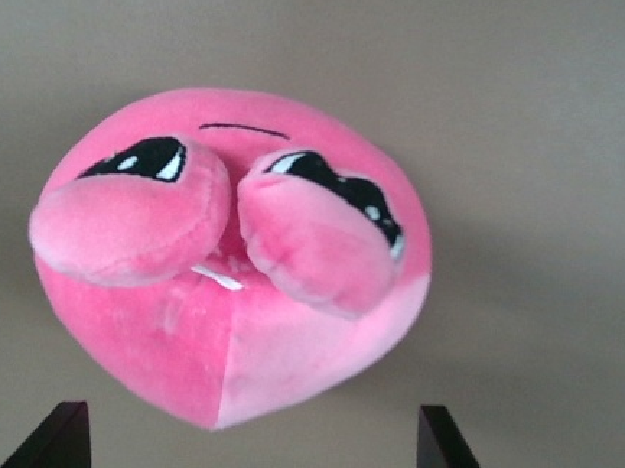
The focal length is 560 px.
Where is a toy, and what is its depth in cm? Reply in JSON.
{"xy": [192, 289], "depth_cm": 20.3}
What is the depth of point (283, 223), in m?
0.16
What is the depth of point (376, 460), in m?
0.36
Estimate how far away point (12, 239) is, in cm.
33.6
